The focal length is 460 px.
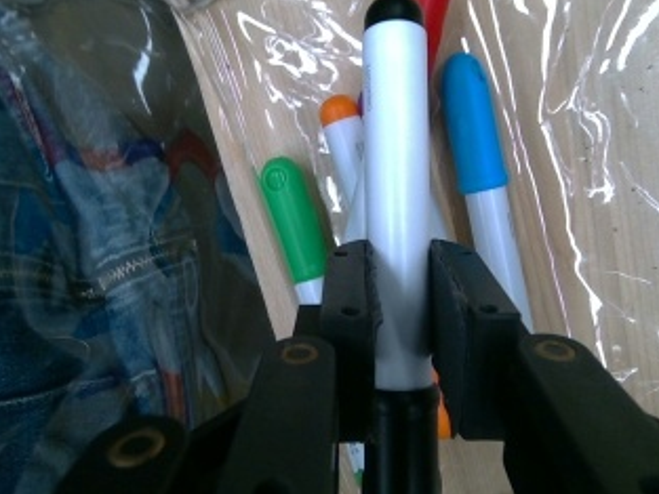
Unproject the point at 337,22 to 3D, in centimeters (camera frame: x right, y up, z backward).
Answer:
(0.3, 8.4, -16.9)

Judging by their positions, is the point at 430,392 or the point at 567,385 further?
the point at 430,392

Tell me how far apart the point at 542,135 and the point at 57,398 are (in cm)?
22.7

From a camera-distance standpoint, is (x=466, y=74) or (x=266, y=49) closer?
(x=466, y=74)

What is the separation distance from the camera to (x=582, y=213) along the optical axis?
0.527ft

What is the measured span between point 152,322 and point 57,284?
0.04 m

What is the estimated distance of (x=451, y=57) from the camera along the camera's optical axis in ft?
0.51

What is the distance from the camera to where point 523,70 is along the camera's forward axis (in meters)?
0.16

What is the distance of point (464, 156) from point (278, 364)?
0.367 feet

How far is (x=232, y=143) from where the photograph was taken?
0.19 meters

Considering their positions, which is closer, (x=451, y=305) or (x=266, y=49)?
(x=451, y=305)

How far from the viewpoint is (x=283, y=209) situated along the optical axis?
0.17 meters

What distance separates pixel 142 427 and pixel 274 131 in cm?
13.8

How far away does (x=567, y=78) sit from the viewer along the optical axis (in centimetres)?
15.5

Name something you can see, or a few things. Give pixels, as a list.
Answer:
- black-capped marker (396, 152)

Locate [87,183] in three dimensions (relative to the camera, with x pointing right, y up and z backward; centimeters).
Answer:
(-11.2, 2.9, -22.0)

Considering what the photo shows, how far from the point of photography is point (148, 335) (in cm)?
22.2

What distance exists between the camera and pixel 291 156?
18.1 cm
